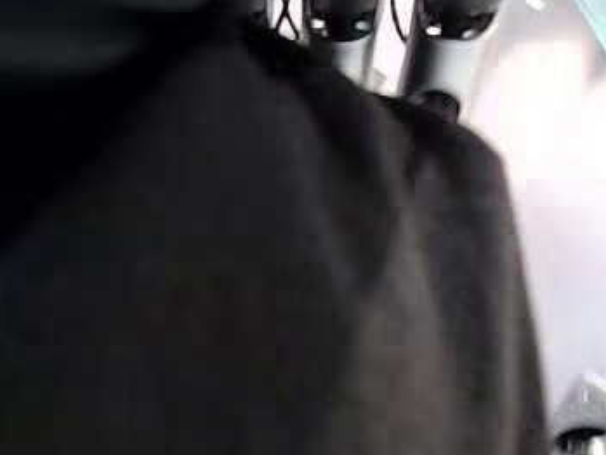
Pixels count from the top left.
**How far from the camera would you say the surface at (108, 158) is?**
6.4 cm

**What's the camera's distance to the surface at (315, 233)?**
7.0 cm

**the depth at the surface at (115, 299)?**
7.0 cm

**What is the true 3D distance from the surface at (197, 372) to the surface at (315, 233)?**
2.5 cm

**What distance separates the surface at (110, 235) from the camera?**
6.4 cm

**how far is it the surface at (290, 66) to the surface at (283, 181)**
1.9 cm

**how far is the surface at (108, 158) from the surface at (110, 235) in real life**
0.9 cm

